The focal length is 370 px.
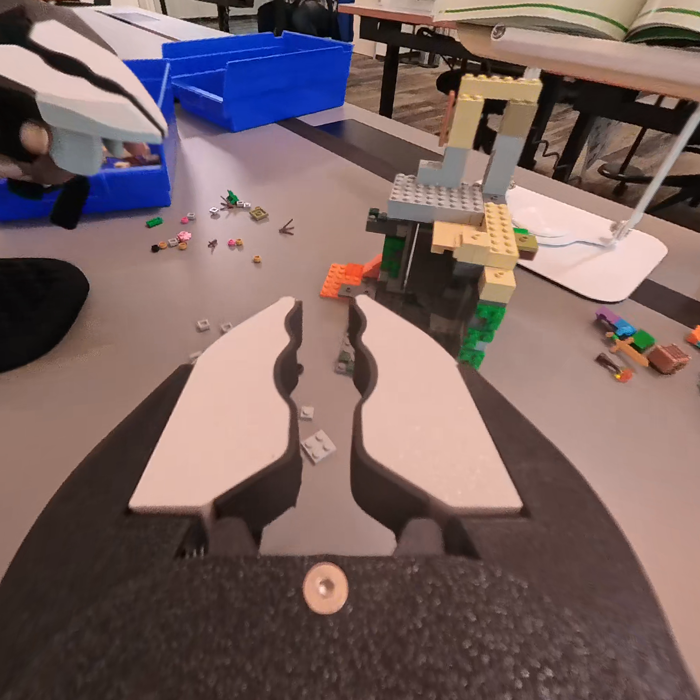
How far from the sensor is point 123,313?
29.9cm

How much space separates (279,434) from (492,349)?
25.7cm

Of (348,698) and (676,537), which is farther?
(676,537)

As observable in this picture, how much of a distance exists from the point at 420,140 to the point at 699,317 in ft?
1.53

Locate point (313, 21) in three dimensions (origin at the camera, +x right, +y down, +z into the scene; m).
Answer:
(-0.326, -2.861, 3.038)

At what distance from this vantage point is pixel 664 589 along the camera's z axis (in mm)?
200

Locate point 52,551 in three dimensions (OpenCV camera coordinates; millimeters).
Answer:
(-46, 31, 56)

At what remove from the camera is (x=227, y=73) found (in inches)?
20.72

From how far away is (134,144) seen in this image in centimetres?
42.2

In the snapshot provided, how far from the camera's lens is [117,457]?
7.0 centimetres

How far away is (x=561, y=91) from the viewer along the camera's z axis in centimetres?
171.6

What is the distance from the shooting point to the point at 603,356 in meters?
0.29

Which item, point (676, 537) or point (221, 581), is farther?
point (676, 537)

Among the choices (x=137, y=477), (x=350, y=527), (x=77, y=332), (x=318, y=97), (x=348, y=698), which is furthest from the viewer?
(x=318, y=97)

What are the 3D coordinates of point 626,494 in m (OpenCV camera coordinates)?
(0.156, 0.081, 0.231)

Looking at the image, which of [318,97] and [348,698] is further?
[318,97]

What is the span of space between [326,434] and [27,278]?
0.28m

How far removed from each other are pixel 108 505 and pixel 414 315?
27.4 cm

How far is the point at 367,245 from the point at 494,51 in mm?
222

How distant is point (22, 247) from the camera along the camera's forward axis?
351 mm

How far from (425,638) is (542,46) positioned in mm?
425

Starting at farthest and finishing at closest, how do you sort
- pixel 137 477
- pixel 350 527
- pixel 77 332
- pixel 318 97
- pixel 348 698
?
pixel 318 97 > pixel 77 332 > pixel 350 527 > pixel 137 477 > pixel 348 698

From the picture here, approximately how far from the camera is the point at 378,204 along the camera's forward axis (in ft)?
1.49
